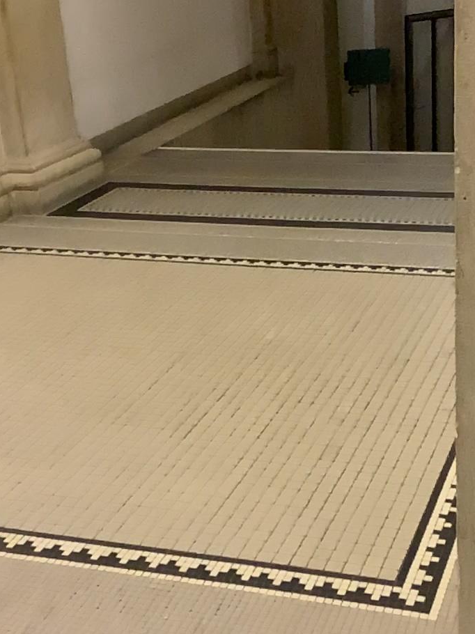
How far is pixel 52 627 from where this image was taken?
255 cm

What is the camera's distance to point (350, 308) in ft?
14.1

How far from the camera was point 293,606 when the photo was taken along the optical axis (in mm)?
2546

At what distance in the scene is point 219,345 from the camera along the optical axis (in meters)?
4.05

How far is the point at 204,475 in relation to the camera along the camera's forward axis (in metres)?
3.16

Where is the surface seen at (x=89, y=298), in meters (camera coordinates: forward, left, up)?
(4.63, 0.61, 0.08)

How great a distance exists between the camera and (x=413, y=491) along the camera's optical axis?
2975 mm

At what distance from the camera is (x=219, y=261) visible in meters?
4.95

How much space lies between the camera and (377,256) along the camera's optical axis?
15.9 feet

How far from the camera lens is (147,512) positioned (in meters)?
2.99
